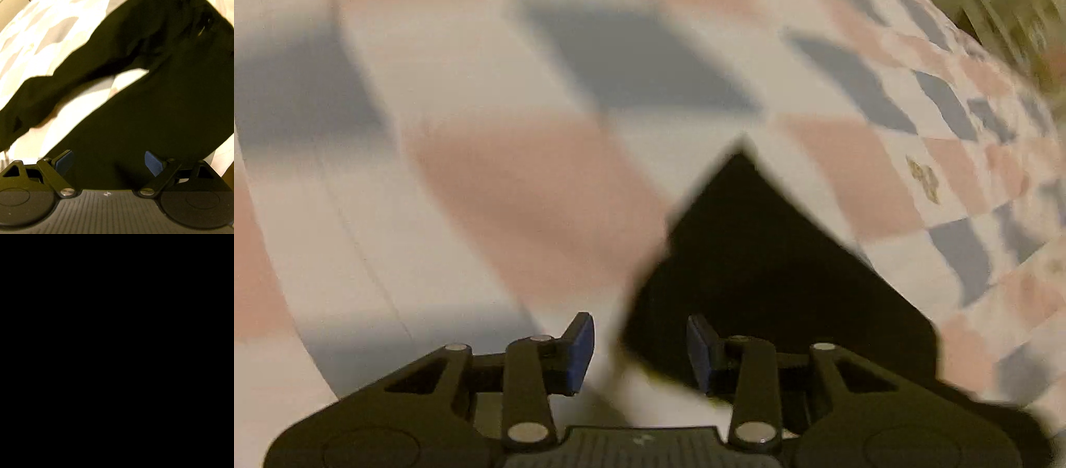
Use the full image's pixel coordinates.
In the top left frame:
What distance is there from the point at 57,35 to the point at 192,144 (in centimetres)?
56.6

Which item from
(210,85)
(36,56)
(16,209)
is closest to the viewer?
(16,209)

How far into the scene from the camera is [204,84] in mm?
230

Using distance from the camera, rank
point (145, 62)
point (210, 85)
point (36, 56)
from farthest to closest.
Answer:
1. point (36, 56)
2. point (145, 62)
3. point (210, 85)

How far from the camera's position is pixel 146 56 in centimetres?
27.4

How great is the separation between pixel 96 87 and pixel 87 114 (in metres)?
0.066

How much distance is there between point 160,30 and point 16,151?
55.0 cm

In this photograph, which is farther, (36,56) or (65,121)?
(36,56)

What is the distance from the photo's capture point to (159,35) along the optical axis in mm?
253

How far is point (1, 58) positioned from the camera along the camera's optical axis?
1.710ft

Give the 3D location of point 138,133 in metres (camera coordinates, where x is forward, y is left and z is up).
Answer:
(0.257, -0.042, -0.032)

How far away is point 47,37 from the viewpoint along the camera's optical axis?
1.411 feet

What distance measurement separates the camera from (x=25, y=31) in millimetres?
508

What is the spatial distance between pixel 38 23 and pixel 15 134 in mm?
580

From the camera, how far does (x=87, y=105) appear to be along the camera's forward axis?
1.026ft

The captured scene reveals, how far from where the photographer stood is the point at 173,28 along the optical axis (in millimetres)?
247

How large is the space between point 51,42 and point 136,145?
1.566ft

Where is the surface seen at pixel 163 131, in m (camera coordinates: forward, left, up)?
(0.246, -0.089, -0.027)

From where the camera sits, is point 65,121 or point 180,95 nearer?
point 180,95

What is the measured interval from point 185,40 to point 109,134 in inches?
10.91

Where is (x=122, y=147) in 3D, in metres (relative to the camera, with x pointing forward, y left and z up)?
(0.259, -0.011, -0.060)

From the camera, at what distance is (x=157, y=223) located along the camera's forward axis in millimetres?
36
